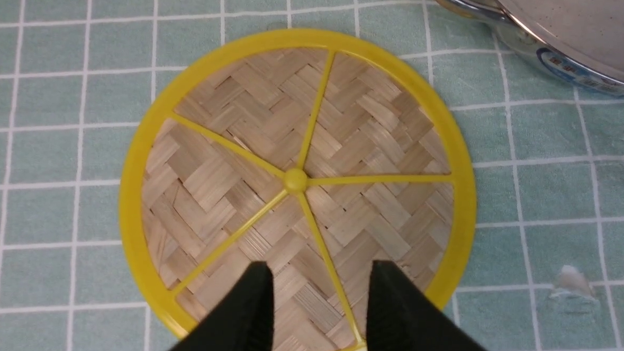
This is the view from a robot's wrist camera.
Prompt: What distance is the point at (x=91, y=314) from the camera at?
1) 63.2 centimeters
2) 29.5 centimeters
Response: 2)

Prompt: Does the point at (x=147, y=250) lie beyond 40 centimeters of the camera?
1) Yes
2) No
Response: 2)

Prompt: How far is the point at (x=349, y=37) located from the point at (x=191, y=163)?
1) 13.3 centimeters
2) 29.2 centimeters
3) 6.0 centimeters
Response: 1)

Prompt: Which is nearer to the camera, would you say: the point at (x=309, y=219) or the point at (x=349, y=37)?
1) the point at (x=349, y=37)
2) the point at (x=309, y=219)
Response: 2)

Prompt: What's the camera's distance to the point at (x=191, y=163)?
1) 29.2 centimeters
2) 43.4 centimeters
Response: 1)

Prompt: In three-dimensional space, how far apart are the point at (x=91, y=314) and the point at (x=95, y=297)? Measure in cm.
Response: 1.0 centimeters

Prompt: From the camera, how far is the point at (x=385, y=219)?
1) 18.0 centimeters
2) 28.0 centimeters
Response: 2)

